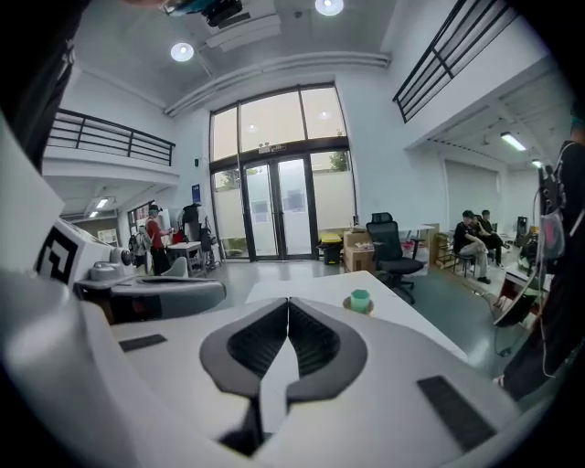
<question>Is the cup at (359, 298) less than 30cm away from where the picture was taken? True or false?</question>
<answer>false</answer>
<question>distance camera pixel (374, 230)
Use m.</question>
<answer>1.891m</answer>
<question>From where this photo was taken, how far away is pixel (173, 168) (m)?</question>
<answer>2.973m</answer>
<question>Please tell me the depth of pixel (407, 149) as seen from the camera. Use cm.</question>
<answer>217.0cm</answer>
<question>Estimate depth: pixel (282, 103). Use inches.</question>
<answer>108.2in</answer>
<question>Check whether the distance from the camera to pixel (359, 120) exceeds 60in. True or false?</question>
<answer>true</answer>
